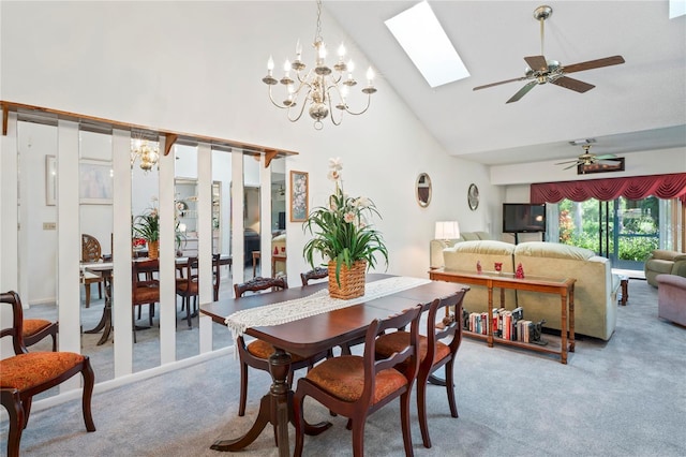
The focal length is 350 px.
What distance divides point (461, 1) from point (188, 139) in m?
3.20

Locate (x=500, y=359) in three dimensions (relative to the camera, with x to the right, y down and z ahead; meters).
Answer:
(1.38, 1.16, 3.05)

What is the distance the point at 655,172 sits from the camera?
6195 mm

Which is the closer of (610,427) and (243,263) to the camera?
(610,427)

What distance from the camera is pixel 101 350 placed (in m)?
2.59

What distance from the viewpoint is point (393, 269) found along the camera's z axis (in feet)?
16.8

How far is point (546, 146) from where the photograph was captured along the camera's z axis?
19.2 ft

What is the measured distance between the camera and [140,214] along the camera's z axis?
108 inches

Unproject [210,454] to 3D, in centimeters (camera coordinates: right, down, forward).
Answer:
(-70, 120, 184)

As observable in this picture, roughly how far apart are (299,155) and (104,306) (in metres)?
2.27

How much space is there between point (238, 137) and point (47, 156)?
144 centimetres

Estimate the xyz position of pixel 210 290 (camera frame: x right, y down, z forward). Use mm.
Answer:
(-1205, 561, 3160)

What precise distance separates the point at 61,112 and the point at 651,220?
9.44m

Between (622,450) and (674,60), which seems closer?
(622,450)

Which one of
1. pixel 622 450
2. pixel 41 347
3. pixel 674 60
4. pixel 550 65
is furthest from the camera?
pixel 674 60

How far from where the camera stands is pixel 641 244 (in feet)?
23.5

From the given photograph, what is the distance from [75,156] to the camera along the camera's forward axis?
8.10 ft

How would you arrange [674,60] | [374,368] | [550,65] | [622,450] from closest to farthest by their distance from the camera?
[374,368]
[622,450]
[550,65]
[674,60]

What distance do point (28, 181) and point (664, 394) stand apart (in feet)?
15.0

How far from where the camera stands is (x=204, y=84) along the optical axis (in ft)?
10.1

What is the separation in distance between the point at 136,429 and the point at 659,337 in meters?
4.70

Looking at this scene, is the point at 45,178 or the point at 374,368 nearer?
the point at 374,368

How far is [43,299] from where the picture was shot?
2.39 meters
